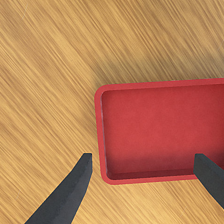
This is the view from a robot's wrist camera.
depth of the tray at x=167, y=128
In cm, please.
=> 23 centimetres
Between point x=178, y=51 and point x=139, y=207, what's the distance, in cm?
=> 23 centimetres
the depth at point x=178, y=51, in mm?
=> 215 millimetres
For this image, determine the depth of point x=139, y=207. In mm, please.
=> 257 millimetres
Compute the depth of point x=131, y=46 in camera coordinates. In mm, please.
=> 217 millimetres
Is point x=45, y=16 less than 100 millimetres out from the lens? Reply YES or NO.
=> NO
